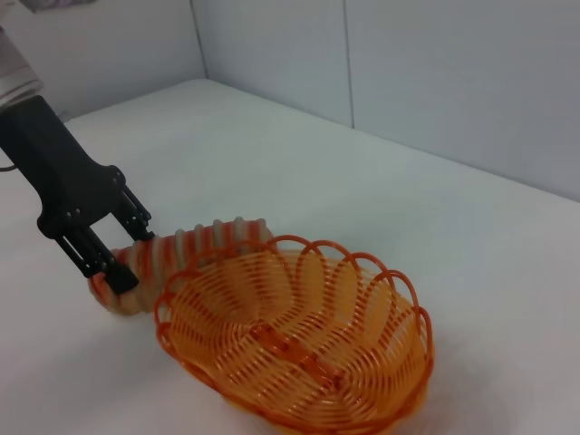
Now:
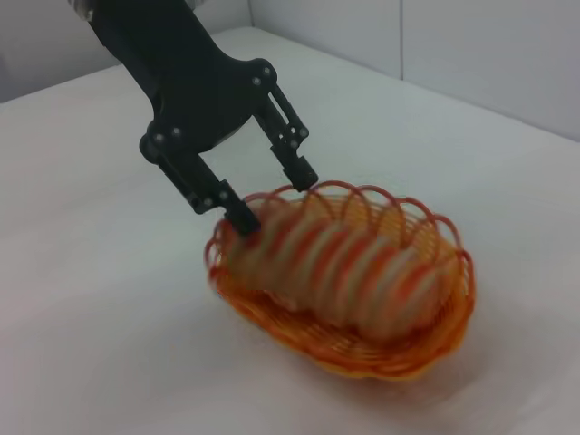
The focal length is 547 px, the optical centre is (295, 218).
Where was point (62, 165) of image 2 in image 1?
[5, 226]
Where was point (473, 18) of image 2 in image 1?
[418, 69]
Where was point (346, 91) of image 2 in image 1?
[300, 141]
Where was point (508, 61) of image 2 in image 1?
[454, 109]
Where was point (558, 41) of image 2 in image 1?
[500, 89]
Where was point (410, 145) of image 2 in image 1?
[364, 193]
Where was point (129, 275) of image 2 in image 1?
[73, 343]
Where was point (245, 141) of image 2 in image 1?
[198, 195]
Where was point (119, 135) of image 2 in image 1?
hidden
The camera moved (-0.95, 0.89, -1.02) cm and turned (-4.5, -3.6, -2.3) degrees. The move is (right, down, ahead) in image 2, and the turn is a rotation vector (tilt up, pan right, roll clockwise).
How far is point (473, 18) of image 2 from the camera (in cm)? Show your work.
Same point in image 1: (418, 69)
Lens distortion: small
With the camera's turn undone = (418, 69) rotated by (4.5, 3.6, 2.3) degrees = (465, 25)
Parallax in x = 465 − 473 = -8 px, too small to triangulate
Depth ≈ 54.5 cm
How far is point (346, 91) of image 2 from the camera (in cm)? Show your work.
Same point in image 1: (300, 141)
Lens distortion: small
With the camera's turn undone = (300, 141) rotated by (4.5, 3.6, 2.3) degrees = (339, 97)
Parallax in x = 339 − 346 = -7 px, too small to triangulate
Depth ≈ 67.3 cm
